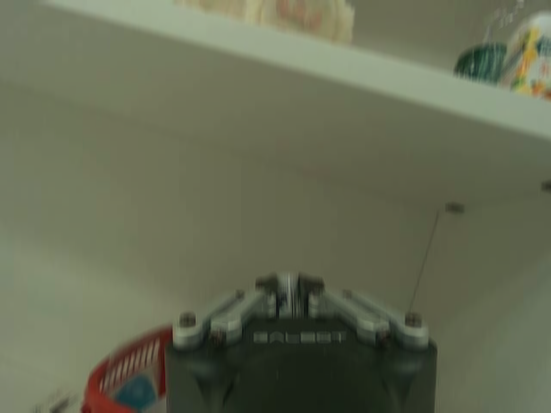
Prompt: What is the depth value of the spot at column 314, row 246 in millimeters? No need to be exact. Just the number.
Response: 383

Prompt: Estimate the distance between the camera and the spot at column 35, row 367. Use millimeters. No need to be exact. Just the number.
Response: 413

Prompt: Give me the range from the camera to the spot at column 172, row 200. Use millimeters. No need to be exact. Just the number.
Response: 403

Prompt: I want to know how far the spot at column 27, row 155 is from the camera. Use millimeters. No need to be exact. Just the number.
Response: 423

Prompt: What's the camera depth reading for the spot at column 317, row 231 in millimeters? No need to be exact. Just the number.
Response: 383

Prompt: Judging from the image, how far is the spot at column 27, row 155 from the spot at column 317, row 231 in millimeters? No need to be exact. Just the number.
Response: 376

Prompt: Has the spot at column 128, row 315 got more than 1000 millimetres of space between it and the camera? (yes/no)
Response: no

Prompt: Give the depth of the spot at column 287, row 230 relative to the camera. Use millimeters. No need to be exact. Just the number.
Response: 386

